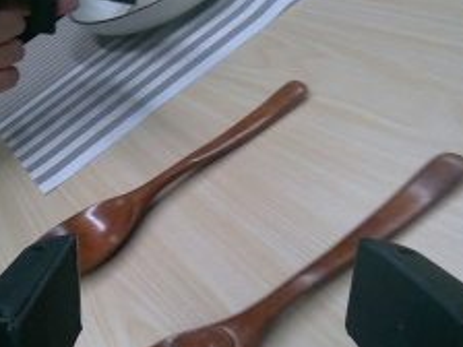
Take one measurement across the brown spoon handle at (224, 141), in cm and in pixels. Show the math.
True size ≈ 11.2 cm
Opposite edges: (143, 198), (304, 86)
Apparent size = sqrt((304 - 143)^2 + (198 - 86)^2) = 196 px
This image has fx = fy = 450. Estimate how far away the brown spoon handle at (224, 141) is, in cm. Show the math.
Distance = focal length * true size / apparent size = 450 * 11.2 / 196 = 25.7 cm
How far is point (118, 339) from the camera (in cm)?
20.3
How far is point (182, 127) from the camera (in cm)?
29.0
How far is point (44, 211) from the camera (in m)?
0.293
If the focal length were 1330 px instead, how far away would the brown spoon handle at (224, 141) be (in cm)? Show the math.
Distance = focal length * true size / apparent size = 1330 * 11.2 / 196 = 76.0 cm
